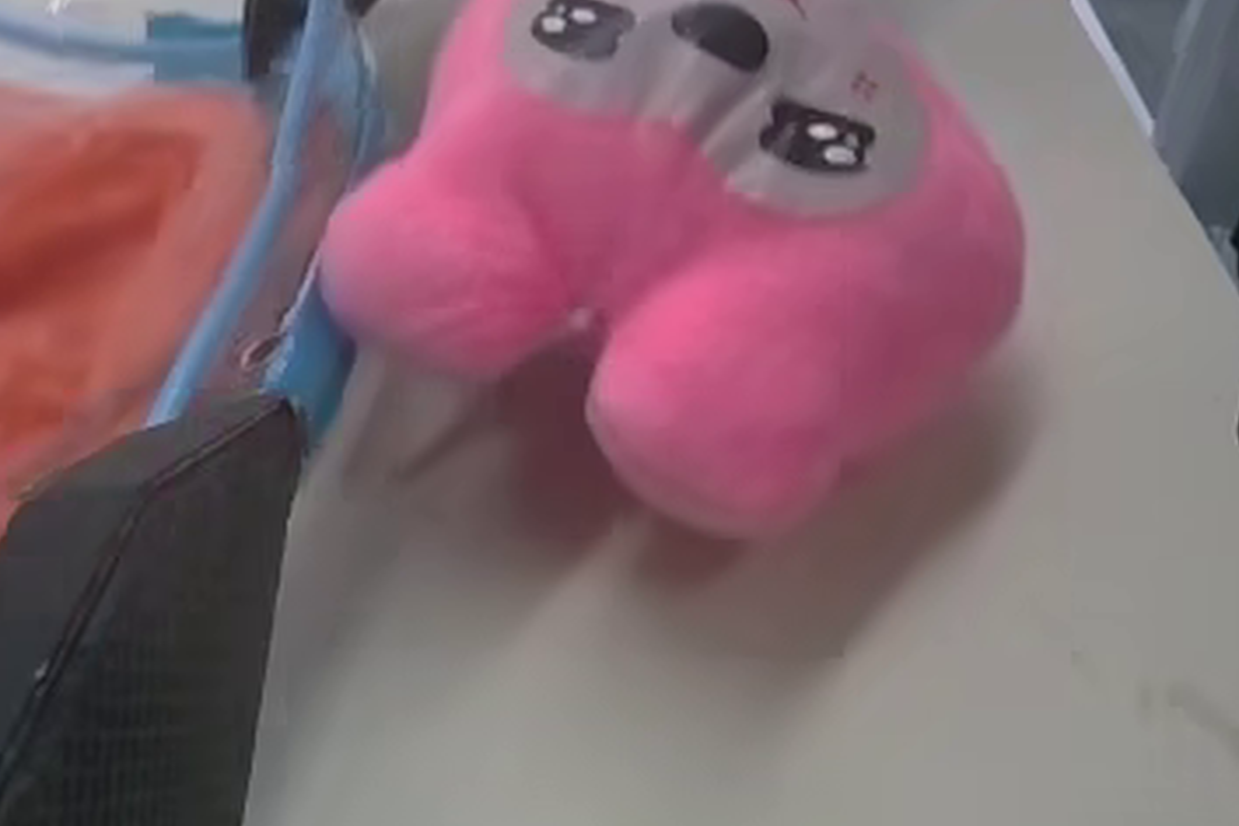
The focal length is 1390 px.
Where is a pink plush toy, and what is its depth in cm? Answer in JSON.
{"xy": [680, 159], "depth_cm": 18.3}
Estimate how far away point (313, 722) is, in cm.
16.2
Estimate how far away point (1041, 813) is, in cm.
15.5
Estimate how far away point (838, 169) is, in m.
0.184
